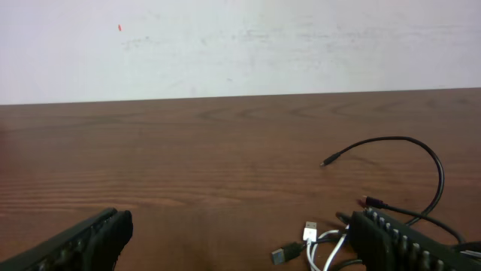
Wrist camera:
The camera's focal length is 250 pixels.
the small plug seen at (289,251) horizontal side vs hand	Right
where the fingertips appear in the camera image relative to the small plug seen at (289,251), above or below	Above
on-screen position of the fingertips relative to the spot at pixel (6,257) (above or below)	Above
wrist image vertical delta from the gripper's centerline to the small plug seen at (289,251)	Down by 14.3 centimeters
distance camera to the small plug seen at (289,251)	24.8 centimeters
